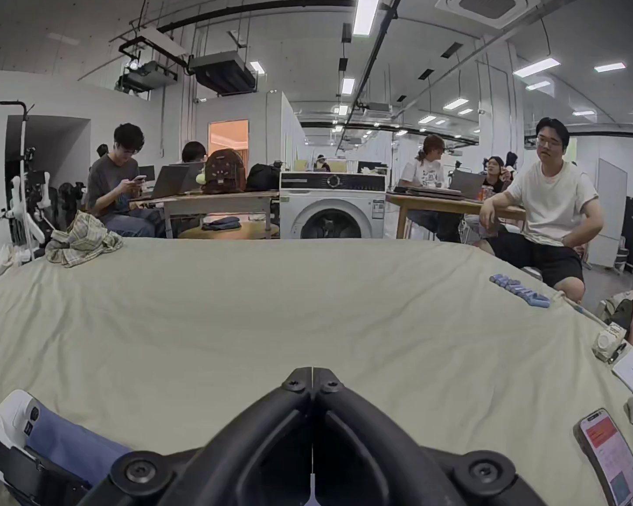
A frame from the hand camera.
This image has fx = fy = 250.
### Which lies at the greater depth: point <128, 250> or point <398, 75>? Reply in plain English.
Point <398, 75> is the more distant one.

### depth from camera for point <292, 136>
[feet] Roughly is fine. Reply in plain English.
About 22 ft from the camera.

### Which of point <453, 251> and point <324, 103> is at the greater distance from the camera? Reply in plain English.
Point <324, 103> is the more distant one.

### Which of point <332, 131> or point <295, 298> is the shorter distance from the camera? Reply in plain English.
Pretty sure it's point <295, 298>.

